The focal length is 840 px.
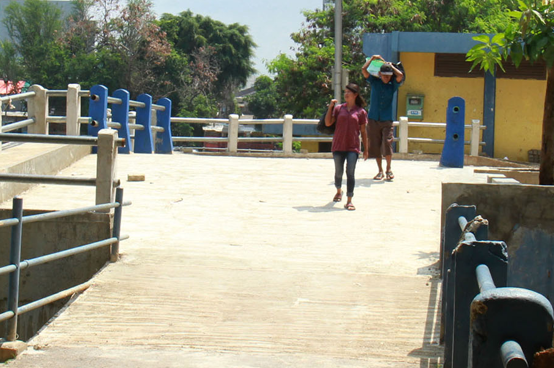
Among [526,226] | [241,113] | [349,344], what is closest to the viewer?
[349,344]

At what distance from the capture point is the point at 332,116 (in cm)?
1183

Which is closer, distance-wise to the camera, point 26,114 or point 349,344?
point 349,344

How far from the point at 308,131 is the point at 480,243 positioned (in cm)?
3028

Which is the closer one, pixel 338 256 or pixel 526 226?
pixel 526 226

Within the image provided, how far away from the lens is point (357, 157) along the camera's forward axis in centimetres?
1151

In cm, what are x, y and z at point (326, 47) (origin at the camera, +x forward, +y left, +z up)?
(3512, -209, 574)

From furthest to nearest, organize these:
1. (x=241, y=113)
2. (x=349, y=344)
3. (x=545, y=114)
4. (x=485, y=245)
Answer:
(x=241, y=113)
(x=545, y=114)
(x=349, y=344)
(x=485, y=245)

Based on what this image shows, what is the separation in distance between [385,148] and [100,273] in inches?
334

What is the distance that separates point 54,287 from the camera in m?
7.84

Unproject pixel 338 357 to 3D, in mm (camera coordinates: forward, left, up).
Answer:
(5421, -392, -1113)

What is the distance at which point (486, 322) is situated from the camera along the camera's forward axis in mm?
2388

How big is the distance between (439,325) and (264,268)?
6.88ft

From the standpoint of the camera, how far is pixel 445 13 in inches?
1411

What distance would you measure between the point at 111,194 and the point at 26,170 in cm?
446

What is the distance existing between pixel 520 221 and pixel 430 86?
20.8 m

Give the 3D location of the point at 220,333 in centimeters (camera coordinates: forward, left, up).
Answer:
(587, 40, -105)

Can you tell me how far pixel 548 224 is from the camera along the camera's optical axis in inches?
266

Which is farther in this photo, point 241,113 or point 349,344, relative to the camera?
point 241,113

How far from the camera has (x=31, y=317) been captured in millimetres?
7686

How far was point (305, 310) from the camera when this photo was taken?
6.47 metres

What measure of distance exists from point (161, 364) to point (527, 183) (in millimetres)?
10103

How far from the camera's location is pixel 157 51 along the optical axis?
5181 cm
